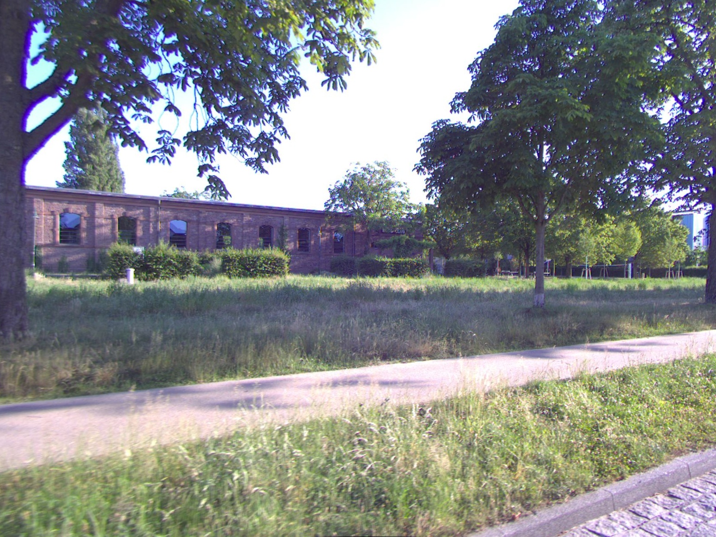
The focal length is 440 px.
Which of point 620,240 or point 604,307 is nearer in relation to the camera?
point 604,307

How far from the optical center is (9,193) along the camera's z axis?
605cm

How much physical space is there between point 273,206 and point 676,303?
38796mm

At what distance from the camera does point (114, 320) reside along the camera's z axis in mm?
6553

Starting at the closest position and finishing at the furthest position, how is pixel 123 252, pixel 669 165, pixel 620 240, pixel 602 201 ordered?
1. pixel 602 201
2. pixel 669 165
3. pixel 123 252
4. pixel 620 240

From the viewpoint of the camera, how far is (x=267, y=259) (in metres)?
31.7

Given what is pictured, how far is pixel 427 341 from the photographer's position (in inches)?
280

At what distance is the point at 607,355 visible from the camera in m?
6.61

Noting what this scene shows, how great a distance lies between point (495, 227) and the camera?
1828 inches

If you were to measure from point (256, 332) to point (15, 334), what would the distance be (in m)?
2.85

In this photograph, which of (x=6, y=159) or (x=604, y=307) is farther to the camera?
(x=604, y=307)

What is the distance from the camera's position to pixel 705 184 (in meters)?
15.9

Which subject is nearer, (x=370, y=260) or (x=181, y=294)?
(x=181, y=294)

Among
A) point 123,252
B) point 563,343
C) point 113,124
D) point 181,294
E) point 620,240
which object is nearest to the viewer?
point 113,124

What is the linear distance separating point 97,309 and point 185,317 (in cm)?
137

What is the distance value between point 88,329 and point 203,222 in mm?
39425

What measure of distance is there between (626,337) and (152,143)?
10.2 m

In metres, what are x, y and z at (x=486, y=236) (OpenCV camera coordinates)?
(16.39, -3.91, 55.49)

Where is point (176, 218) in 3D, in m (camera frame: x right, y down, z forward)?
(-23.82, -6.36, 58.73)

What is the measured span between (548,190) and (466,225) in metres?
45.3

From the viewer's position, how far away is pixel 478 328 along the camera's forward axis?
310 inches

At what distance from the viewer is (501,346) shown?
6.96 m

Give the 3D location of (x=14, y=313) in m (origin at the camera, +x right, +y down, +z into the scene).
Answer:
(-4.62, 0.58, 6.09)
